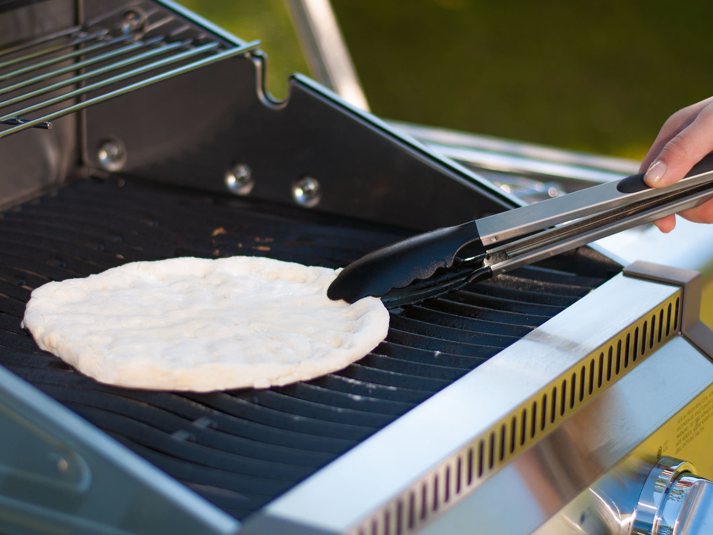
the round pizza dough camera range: 70 centimetres.
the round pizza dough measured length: 23 centimetres.
